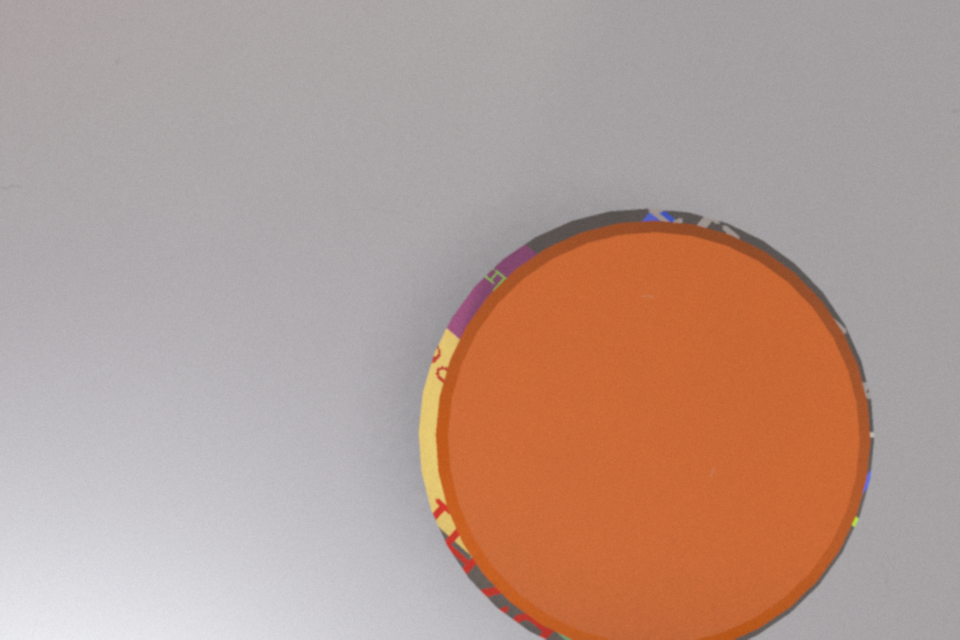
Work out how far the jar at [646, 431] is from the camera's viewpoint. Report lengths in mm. 469 millimetres.
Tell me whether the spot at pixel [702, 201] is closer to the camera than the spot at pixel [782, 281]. No.
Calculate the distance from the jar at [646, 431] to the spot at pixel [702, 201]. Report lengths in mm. 138 millimetres.
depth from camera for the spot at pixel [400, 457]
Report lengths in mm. 597 millimetres.
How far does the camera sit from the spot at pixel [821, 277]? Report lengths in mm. 598 millimetres.
